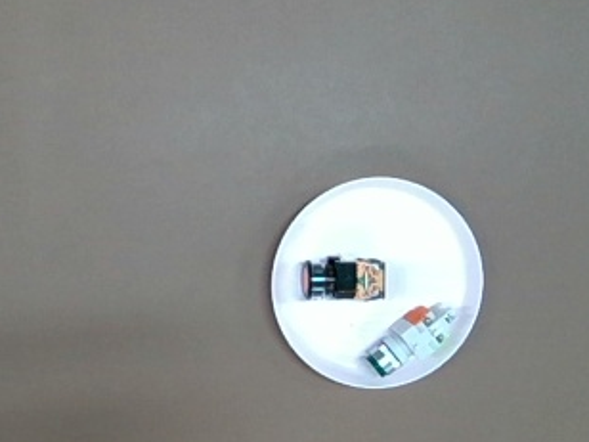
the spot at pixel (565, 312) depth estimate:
70 centimeters
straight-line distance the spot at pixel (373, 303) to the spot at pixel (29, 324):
31 centimeters
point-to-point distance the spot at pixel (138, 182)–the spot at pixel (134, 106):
7 centimeters
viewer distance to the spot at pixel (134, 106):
64 centimeters
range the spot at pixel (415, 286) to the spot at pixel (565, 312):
14 centimeters
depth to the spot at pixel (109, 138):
63 centimeters
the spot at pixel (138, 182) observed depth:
64 centimeters
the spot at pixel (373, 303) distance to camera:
67 centimeters
